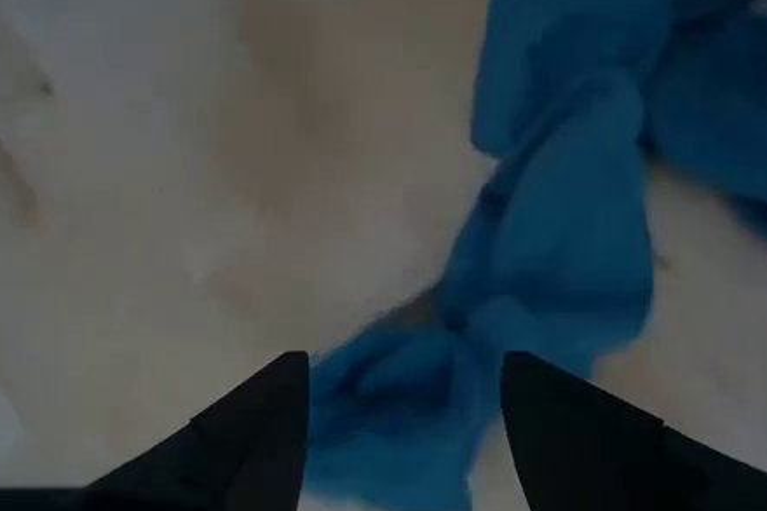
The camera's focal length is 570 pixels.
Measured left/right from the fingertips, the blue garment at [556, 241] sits 5.6 cm right.
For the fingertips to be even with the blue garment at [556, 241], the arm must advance 8.1 cm.
